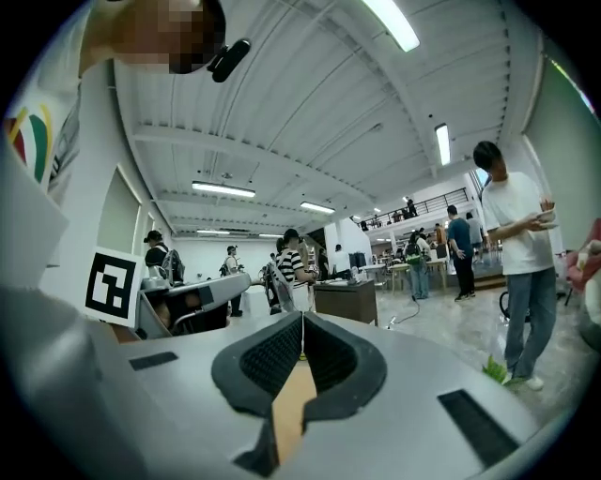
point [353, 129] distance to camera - 6 feet
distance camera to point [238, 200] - 11 feet
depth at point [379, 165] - 8 feet
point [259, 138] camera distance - 6 feet
